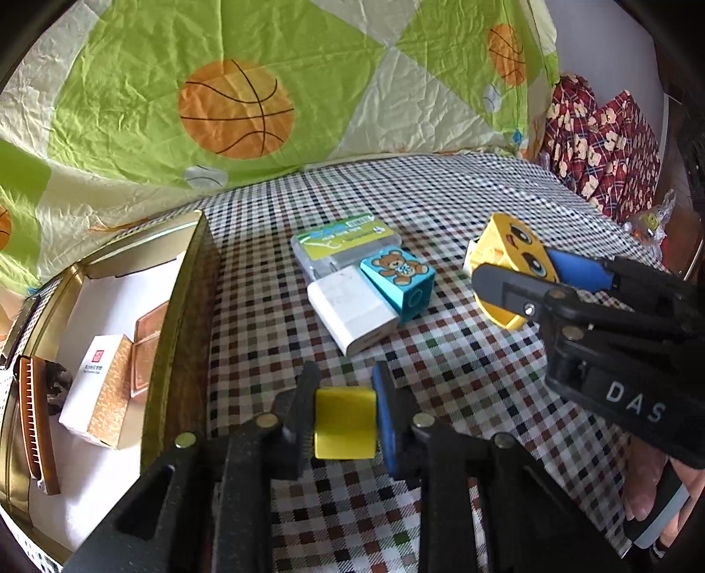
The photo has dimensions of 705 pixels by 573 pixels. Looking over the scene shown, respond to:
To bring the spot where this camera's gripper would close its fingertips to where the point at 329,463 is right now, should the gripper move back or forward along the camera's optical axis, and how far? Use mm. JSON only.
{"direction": "back", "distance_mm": 18}

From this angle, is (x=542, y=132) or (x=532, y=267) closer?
(x=532, y=267)

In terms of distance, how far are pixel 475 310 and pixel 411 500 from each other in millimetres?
131

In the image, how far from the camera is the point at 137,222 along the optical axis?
1.065ft

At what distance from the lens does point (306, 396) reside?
93 mm

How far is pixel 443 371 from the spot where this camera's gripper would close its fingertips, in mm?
59

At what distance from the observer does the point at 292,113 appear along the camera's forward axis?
0.989 ft

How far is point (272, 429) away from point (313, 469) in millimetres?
56

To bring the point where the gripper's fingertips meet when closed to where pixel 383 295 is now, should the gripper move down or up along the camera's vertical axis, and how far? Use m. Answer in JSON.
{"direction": "up", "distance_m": 0.039}

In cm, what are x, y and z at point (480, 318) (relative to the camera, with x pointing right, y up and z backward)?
(9.5, -1.2, -17.0)

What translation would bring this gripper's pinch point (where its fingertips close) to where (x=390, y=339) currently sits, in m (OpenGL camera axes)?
(0.028, 0.011, -0.034)

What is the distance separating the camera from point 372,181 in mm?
345

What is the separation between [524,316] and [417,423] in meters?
0.060

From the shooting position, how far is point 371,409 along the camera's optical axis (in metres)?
0.097

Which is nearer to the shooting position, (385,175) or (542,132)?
(385,175)

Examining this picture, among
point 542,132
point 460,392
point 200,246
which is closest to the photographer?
point 460,392

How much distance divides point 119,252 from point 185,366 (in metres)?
0.200

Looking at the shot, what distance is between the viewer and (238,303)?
0.640ft

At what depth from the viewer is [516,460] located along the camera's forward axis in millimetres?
54

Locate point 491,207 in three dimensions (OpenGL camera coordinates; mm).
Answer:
(185, 118, -289)

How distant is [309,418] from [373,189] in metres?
0.308

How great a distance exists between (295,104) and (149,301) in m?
0.308

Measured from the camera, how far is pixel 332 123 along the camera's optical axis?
33.3 centimetres

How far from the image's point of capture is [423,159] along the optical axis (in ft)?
1.340

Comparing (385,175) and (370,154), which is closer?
(385,175)

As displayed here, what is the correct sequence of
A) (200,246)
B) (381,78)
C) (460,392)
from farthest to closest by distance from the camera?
1. (381,78)
2. (200,246)
3. (460,392)

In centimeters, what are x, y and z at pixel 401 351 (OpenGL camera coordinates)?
(3.4, -3.0, -15.8)
